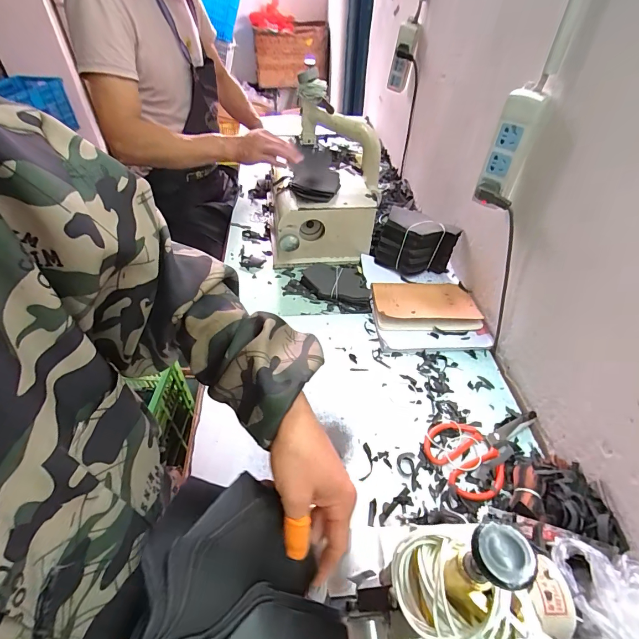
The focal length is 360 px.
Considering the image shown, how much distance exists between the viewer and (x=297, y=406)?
0.997ft

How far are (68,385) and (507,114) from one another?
0.66 metres

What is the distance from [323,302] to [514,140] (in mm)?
428

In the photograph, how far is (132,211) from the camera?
281 mm

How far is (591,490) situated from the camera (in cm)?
48.2

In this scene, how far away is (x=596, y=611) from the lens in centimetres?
34.2

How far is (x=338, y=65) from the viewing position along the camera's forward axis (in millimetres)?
2206

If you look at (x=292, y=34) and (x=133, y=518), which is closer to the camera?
(x=133, y=518)

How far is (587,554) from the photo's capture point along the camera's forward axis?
1.203 ft

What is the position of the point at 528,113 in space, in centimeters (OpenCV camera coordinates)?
(29.7, -29.4, 53.3)

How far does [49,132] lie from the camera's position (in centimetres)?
24.6

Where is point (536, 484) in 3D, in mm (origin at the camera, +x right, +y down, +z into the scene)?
(292, 224, 499)

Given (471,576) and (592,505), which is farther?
(592,505)

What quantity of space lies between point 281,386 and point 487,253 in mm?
606

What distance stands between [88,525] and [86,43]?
0.79 meters

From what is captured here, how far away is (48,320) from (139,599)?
8.98 inches

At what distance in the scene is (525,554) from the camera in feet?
0.45

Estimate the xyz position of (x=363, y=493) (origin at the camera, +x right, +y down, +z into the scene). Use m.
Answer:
(0.060, 0.242, 0.504)

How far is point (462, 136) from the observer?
3.107 feet

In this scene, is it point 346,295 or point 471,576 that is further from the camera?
point 346,295

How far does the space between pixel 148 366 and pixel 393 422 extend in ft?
1.24

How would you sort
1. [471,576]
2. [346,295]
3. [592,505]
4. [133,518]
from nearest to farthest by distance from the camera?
[471,576]
[133,518]
[592,505]
[346,295]

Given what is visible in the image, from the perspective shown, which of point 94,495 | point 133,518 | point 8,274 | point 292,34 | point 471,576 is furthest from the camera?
point 292,34
